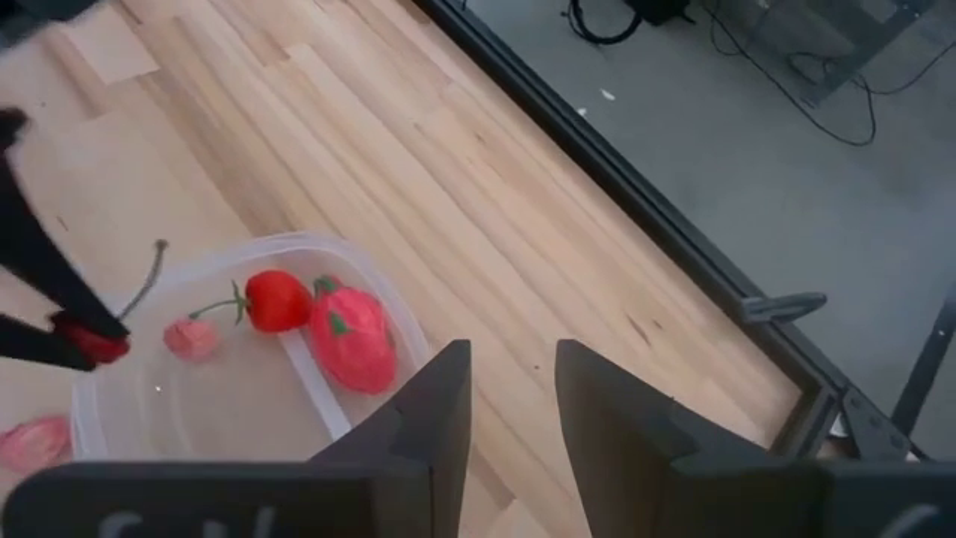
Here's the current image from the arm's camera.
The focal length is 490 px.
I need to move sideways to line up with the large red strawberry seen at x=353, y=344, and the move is 3in to the left.
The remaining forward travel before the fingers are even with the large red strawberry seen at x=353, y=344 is 6in.
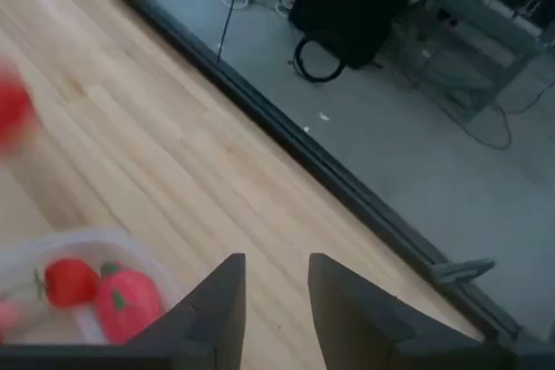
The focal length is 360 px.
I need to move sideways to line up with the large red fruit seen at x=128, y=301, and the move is 4in to the left.
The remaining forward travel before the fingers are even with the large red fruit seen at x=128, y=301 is 5in.
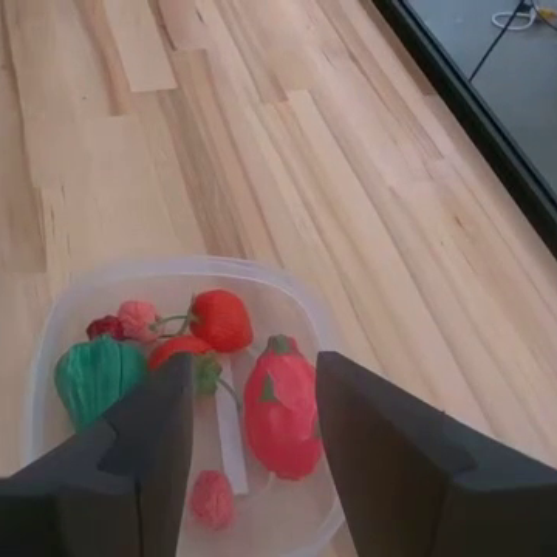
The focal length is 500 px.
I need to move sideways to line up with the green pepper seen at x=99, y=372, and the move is 3in to the left.
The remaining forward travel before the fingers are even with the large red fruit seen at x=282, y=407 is 5in.
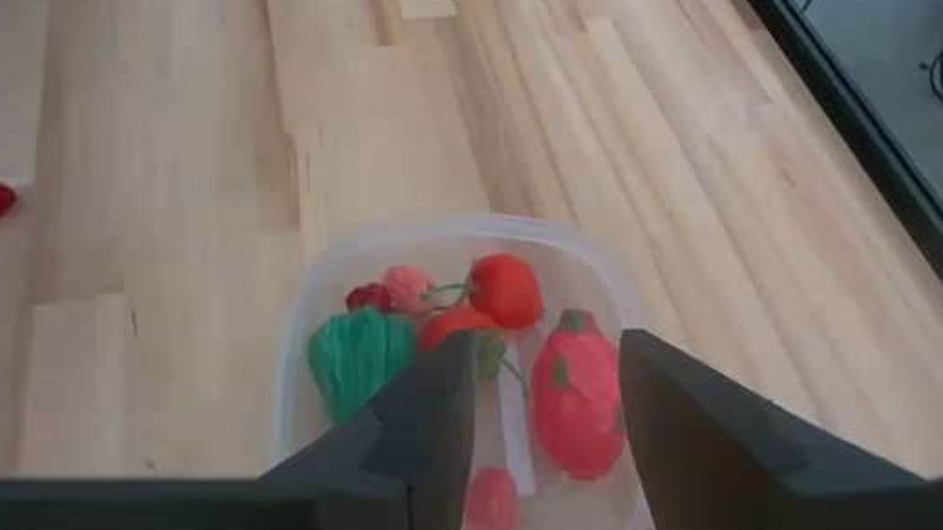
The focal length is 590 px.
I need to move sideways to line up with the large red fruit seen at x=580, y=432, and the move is 1in to the right.
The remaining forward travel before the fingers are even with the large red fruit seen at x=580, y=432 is 5in.
